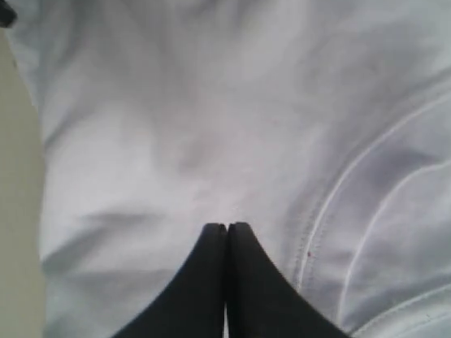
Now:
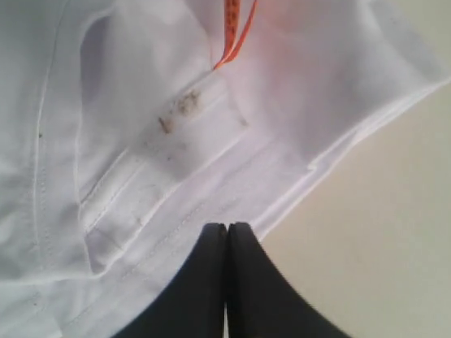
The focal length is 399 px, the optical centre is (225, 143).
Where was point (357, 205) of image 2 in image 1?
out of view
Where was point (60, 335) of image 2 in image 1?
hidden
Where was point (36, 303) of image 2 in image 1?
hidden
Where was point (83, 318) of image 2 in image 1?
hidden
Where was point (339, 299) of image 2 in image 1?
out of view
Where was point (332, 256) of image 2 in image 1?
out of view
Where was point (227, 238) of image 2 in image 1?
on the gripper
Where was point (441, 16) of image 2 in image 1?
out of view
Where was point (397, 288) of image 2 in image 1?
out of view
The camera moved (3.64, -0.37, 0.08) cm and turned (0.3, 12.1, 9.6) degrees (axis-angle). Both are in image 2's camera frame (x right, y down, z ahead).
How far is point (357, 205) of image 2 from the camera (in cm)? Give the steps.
Match in image 1: out of view, so can't triangulate
Depth by eye ≈ 17.2 cm
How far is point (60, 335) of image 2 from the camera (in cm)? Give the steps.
Match in image 1: hidden, so can't triangulate
Depth by eye ≈ 17.5 cm
